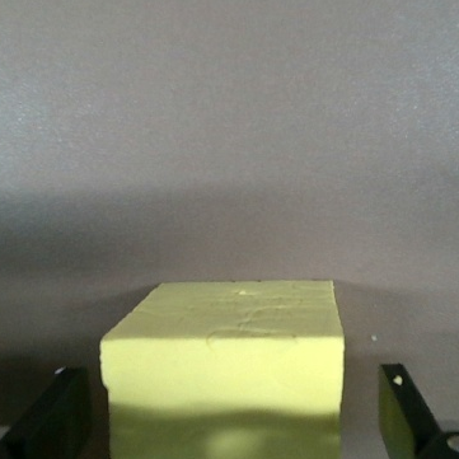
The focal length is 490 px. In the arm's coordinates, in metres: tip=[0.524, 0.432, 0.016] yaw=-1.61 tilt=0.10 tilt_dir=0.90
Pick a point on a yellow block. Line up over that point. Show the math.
Yellow block: at (223, 368)
Going straight down, the gripper lands at: (236, 371)
Error right in the picture ≈ 0.003 m
Error up in the picture ≈ 0.019 m
Picture right, in the arm's axes = (cos(yaw), sin(yaw)) = (cos(-1.61), sin(-1.61)) = (-0.039, -0.999)
Picture up, in the arm's axes = (-sin(yaw), cos(yaw)) = (0.999, -0.039)
Move = error right × picture right + error up × picture up = 0.003 × (-0.039, -0.999) + 0.019 × (0.999, -0.039) = (0.019, -0.004) m
Goal = tip + move = (0.524, 0.432) + (0.019, -0.004) = (0.543, 0.428) m
Distance to move = √(0.019² + (-0.004)²) = 0.019 m
Lined up before moving (within 0.02 m)? 0.019 < 0.02, so yes
